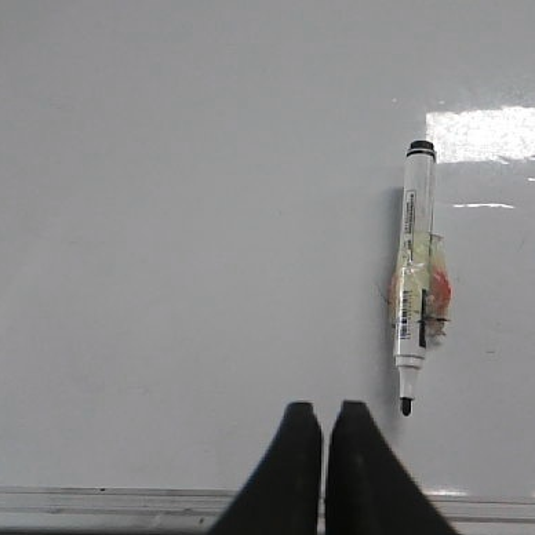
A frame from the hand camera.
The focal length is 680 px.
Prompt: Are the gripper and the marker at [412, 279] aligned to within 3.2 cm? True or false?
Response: False.

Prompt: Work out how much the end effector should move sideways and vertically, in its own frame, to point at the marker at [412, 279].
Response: 4.4 cm to the right, then 5.1 cm down.

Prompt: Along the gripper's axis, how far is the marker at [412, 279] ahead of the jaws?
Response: 20.0 cm.

